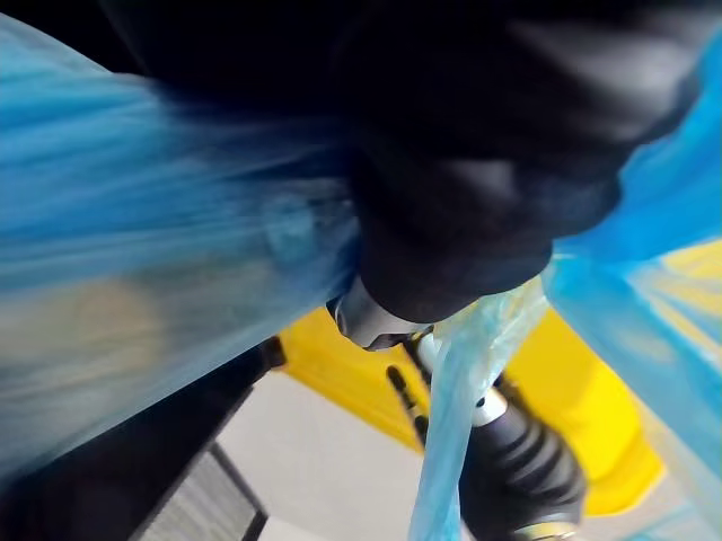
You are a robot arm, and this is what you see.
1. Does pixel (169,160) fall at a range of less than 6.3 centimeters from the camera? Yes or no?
no
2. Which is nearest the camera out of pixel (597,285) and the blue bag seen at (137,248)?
the blue bag seen at (137,248)
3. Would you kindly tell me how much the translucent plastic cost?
The photo can't show its price.
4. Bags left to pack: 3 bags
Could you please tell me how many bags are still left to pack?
3 bags
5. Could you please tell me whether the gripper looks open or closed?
The gripper looks closed, with its dark fingers pinched together on the thin plastic.
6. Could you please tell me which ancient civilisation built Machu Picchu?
The Inca civilisation
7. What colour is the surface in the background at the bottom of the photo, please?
Pale grey or white
